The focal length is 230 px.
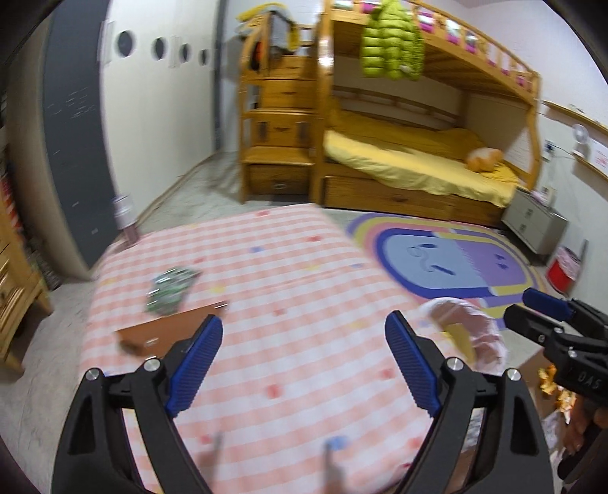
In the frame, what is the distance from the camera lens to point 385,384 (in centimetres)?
19.9

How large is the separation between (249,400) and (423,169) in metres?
1.484

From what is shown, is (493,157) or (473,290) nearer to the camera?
(473,290)

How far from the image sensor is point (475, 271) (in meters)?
1.016

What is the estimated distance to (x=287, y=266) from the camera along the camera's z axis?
1.097 ft

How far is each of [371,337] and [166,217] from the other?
140.0 cm

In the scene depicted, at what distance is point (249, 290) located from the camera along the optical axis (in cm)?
29.3

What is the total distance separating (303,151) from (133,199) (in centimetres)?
110.9

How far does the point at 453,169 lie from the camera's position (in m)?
1.427

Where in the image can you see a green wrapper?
(171,289)

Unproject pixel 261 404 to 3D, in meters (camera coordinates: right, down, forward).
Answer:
(-0.038, 0.134, 0.181)

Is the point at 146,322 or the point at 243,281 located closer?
the point at 146,322

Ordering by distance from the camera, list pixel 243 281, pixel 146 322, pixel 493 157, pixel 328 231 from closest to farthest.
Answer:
pixel 146 322, pixel 243 281, pixel 328 231, pixel 493 157

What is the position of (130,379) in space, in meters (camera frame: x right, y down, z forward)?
(-0.062, 0.044, 0.058)

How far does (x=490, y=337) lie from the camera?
411 mm

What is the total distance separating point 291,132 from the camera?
1.429 m

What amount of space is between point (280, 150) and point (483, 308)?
1481 millimetres

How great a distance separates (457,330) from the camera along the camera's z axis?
509 mm
